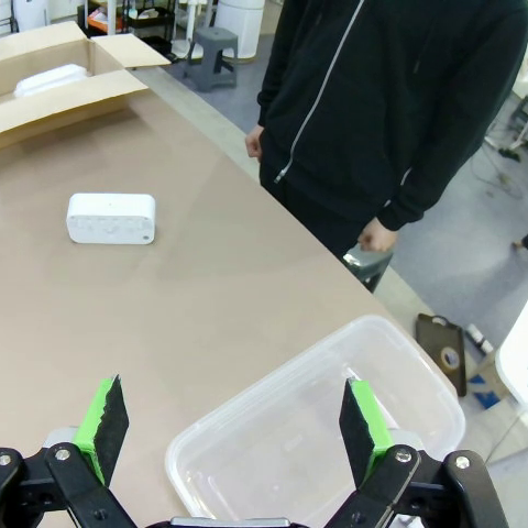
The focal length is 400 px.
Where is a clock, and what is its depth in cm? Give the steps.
Location: (112, 218)
Edge pixels: (66, 217), (155, 220)
Span in the image = √((155 − 66)² + (220 − 217)²) = 89 px
Physical span ≈ 13.6 cm
Distance from the camera = focal length × physical span / span in the image = 400 × 13.6 / 89 = 61.1 cm
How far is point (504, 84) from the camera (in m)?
0.472
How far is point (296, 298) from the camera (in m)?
0.610
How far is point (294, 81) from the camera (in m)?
0.722
